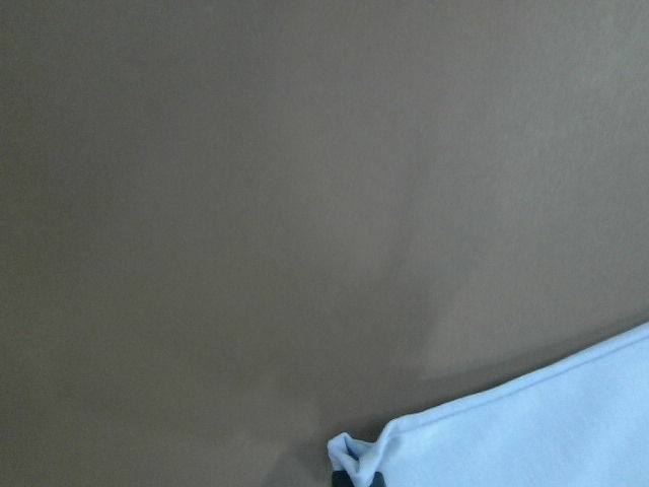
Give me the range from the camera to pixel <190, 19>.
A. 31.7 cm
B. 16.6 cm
B. 16.6 cm
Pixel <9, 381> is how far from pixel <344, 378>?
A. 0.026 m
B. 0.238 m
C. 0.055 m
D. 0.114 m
D. 0.114 m
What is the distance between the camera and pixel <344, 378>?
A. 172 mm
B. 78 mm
A. 172 mm
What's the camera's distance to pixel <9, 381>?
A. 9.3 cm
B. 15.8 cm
B. 15.8 cm
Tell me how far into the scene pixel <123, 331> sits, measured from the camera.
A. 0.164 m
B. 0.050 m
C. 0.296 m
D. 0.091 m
A. 0.164 m
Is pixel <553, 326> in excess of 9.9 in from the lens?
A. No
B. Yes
A. No
